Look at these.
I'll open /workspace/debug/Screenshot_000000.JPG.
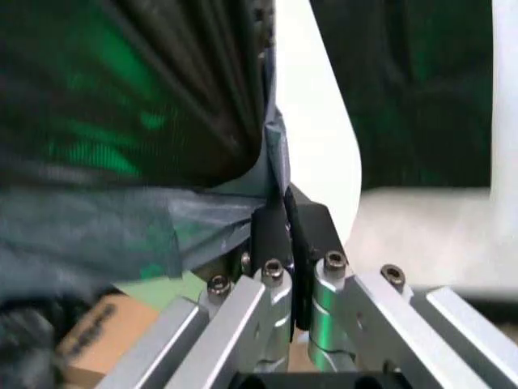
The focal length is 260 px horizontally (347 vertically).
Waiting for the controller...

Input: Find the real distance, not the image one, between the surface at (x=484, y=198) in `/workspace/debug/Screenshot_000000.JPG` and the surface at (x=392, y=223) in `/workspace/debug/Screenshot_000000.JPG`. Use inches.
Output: ~4.8 inches
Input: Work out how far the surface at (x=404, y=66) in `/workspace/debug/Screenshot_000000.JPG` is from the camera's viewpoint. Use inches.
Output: ~13.1 inches
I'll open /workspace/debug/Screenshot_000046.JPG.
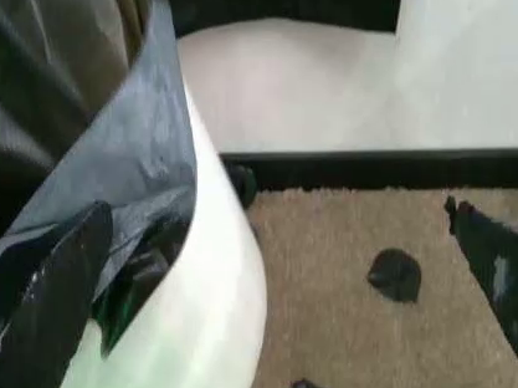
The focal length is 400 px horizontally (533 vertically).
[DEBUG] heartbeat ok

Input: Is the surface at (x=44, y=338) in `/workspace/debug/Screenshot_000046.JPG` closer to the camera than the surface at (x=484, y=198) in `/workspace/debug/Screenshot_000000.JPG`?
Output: yep
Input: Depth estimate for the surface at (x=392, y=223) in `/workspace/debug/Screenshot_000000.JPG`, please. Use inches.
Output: ~17.3 inches
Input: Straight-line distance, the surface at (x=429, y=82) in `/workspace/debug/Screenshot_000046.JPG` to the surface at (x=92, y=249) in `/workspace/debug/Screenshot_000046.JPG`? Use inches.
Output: ~19.3 inches
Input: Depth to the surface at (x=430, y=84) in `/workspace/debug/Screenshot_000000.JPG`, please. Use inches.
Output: ~12.8 inches
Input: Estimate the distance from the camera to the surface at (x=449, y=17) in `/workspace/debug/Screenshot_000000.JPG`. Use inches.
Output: ~11.7 inches
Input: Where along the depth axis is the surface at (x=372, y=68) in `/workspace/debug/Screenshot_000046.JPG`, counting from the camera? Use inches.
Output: ~19.8 inches
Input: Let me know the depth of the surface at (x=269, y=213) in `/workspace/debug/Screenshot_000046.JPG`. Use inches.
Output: ~23.1 inches
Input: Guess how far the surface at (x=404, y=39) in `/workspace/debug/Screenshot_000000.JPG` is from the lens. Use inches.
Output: ~12.7 inches
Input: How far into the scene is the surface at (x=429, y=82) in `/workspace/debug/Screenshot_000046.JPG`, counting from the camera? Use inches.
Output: ~20.0 inches
